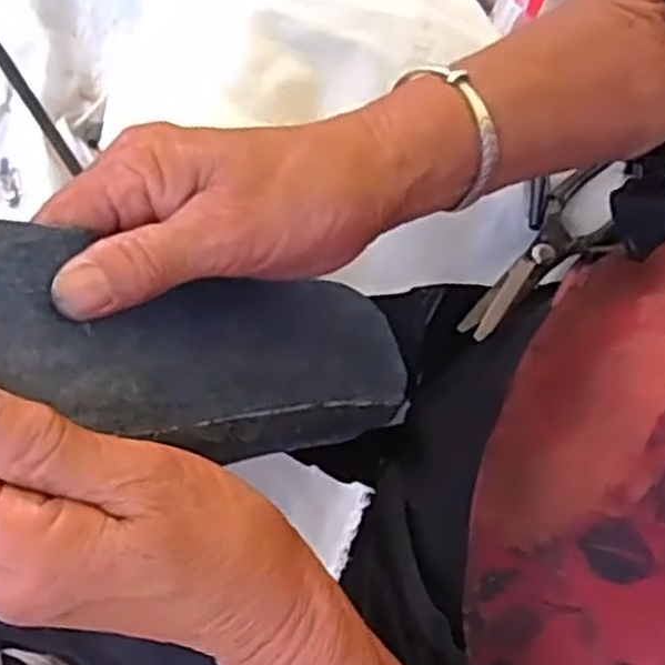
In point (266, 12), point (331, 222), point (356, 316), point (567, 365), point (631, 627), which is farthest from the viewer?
point (266, 12)

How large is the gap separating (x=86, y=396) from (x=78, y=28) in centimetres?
88.6

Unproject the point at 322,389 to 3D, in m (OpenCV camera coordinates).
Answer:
(-0.004, 0.024, 0.359)

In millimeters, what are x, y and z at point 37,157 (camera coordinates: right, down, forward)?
(-332, -195, 980)

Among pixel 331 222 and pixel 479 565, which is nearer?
pixel 331 222

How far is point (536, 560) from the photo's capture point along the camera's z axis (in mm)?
314

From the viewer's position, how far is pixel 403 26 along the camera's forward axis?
47.6 cm

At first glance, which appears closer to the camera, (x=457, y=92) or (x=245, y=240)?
(x=245, y=240)

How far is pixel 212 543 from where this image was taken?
23.4cm

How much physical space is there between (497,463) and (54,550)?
0.200m

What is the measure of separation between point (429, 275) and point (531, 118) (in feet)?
0.513

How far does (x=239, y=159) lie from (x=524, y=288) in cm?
22.6

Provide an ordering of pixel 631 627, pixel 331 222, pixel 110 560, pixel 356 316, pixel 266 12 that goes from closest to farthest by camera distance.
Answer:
pixel 110 560
pixel 631 627
pixel 331 222
pixel 356 316
pixel 266 12

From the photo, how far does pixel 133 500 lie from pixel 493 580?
0.168 m

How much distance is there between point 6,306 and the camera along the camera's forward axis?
0.839 feet

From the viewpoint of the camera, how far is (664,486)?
0.266 meters

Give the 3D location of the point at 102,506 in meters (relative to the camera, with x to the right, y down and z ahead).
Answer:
(-0.062, 0.047, 0.228)

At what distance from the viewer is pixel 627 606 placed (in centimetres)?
26.3

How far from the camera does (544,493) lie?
1.058 ft

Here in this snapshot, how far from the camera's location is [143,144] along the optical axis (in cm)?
28.3

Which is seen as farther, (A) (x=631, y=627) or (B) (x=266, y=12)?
(B) (x=266, y=12)

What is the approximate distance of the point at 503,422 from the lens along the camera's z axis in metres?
0.368

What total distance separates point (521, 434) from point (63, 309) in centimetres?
18.7
